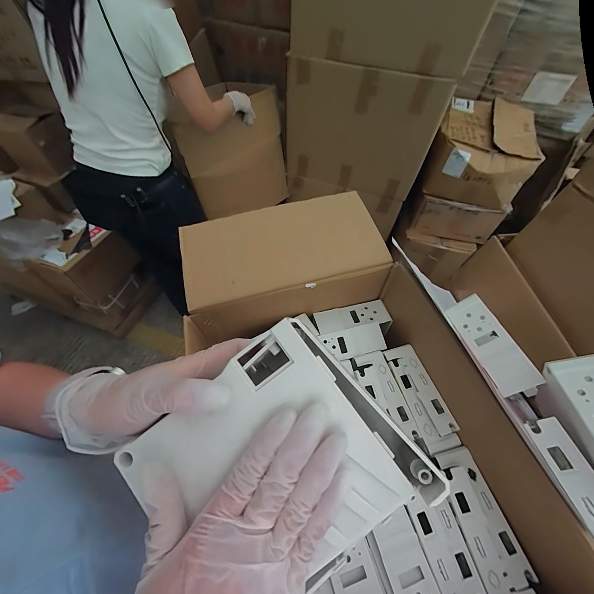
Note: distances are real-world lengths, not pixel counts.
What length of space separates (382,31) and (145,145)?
74.9 centimetres

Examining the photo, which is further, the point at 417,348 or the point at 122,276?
the point at 122,276

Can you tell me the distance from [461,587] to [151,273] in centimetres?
146.4

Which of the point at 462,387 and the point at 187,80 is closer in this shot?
the point at 462,387

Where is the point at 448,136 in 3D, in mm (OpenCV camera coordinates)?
(577, -609, 1008)

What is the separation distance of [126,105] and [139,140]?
0.250ft

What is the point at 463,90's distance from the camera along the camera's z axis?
3.771ft

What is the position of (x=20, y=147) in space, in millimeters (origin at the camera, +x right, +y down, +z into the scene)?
(-1057, -573, 1014)

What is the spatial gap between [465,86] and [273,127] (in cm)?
84.5

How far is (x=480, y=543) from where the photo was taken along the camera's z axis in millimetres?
326

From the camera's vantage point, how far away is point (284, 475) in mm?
152

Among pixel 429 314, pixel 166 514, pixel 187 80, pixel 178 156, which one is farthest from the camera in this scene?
pixel 178 156

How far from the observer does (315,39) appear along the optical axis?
91.0cm

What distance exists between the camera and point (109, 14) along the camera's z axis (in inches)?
21.23

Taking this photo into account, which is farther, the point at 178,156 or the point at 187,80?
the point at 178,156

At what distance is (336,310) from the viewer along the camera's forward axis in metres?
0.523

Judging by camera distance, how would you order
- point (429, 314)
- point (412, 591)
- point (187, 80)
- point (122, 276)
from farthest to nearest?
point (122, 276) → point (187, 80) → point (429, 314) → point (412, 591)

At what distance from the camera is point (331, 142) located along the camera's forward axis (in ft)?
3.667

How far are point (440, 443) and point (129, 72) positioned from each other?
95.3 centimetres

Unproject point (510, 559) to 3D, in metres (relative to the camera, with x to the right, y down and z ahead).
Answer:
(0.258, 0.318, 0.321)

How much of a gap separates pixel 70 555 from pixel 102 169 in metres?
0.839

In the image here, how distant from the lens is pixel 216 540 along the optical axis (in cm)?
14.3

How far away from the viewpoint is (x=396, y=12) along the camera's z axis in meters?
0.711
